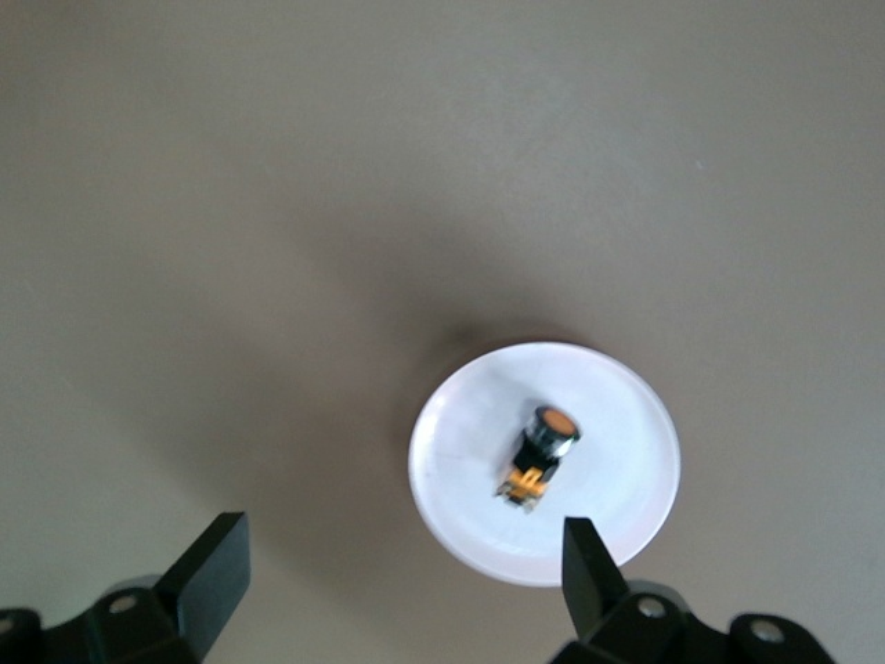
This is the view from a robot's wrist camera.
Does reaching the plate located at x=463, y=476 mean moving the hand left or right?
A) left B) right
B
How far apart sideways are the gripper tips and the orange switch located at x=542, y=451, and in what direction?
A) left: 3.0 inches B) right: 3.0 inches
B
From the tips of the fingers, how far forward along the approach axis is the plate located at x=463, y=476?
A) 8.9 inches B) 17.7 inches
A
